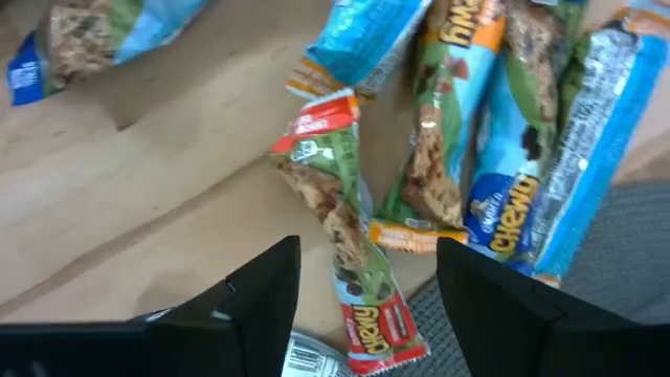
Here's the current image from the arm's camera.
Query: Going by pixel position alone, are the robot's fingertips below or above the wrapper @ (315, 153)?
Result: Below
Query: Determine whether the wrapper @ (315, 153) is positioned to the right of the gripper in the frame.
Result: Nope
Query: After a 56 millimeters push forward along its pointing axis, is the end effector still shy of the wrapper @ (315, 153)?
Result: Nope
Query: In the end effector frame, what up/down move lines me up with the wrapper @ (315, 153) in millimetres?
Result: 25 millimeters up
